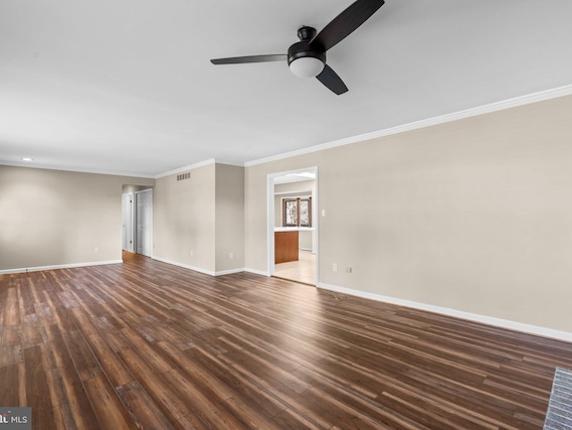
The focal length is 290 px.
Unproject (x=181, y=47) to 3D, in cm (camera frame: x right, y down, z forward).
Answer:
(-77, -122, 211)

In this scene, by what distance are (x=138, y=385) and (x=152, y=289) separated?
9.97ft

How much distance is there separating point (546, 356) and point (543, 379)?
0.48 m

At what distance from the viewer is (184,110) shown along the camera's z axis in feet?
11.0

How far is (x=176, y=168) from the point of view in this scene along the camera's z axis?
24.0ft

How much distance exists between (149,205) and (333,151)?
21.2 ft

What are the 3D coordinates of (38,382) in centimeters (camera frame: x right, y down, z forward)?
(-184, 124, 214)

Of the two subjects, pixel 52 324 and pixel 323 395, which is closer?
pixel 323 395

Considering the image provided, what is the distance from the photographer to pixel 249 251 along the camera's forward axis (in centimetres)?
658

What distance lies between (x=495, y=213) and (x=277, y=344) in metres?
2.80

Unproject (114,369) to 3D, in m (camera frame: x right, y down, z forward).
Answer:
(-1.40, 1.25, 2.35)

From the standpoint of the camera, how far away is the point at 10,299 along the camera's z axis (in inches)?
170

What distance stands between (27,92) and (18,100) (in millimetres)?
331

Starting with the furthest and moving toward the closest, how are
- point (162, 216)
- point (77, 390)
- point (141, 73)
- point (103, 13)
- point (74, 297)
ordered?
1. point (162, 216)
2. point (74, 297)
3. point (141, 73)
4. point (77, 390)
5. point (103, 13)

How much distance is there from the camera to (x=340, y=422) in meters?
1.75

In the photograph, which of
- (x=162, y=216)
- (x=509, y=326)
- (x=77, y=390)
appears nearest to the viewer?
(x=77, y=390)

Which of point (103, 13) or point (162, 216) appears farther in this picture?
point (162, 216)

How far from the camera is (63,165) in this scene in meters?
6.76

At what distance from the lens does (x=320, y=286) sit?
503cm

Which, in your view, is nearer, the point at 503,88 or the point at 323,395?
the point at 323,395

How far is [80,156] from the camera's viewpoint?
5783 mm

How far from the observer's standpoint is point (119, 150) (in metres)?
5.30

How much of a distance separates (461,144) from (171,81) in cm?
333
